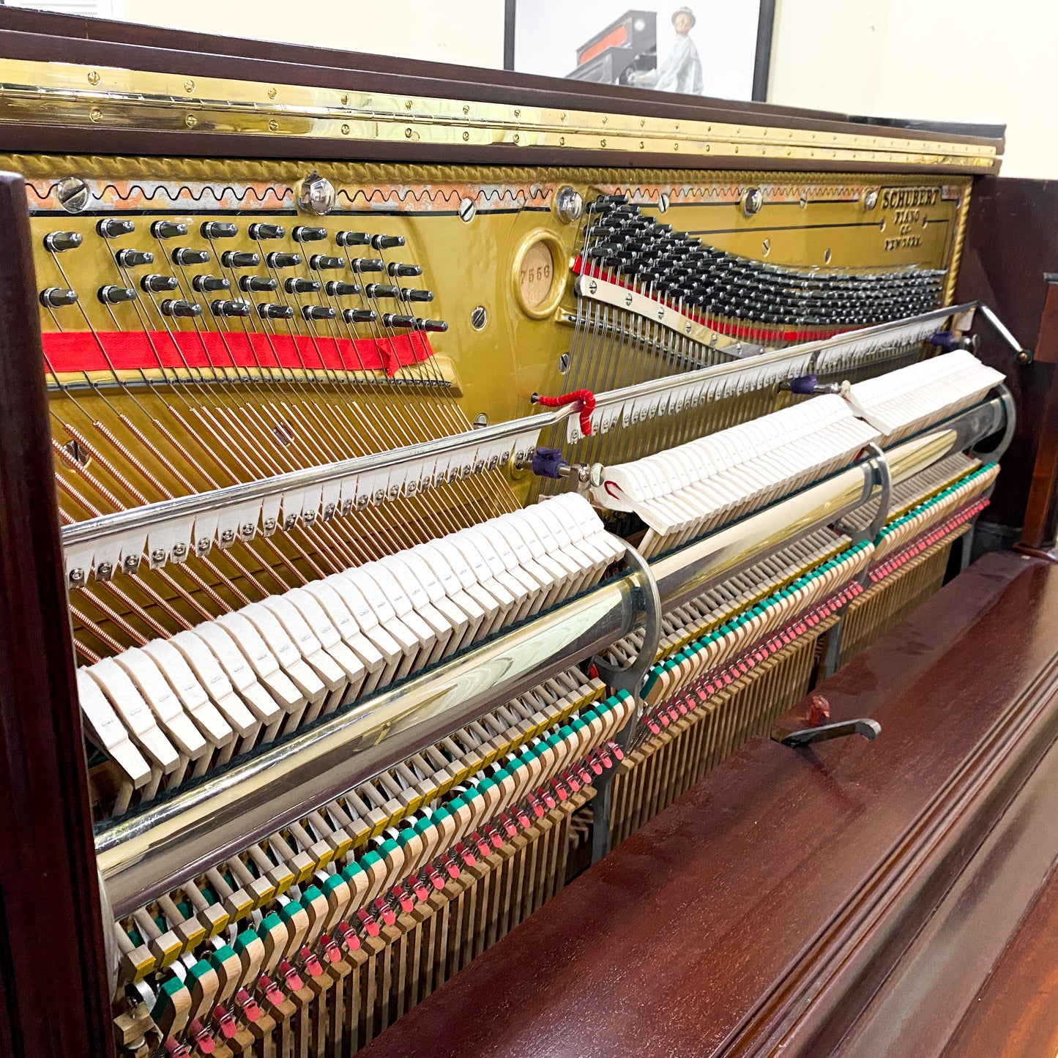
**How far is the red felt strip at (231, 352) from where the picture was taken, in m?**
It's 1.13 meters away.

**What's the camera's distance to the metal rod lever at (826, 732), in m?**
About 1.54 meters from the camera.

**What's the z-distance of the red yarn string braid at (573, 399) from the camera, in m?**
About 1.36 meters.

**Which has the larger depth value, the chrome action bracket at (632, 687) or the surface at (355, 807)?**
The farther one is the chrome action bracket at (632, 687).

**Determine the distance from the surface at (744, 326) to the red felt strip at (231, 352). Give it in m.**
Just about 0.69 meters.

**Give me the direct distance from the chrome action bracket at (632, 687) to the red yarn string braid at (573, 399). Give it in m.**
0.24 meters or so.

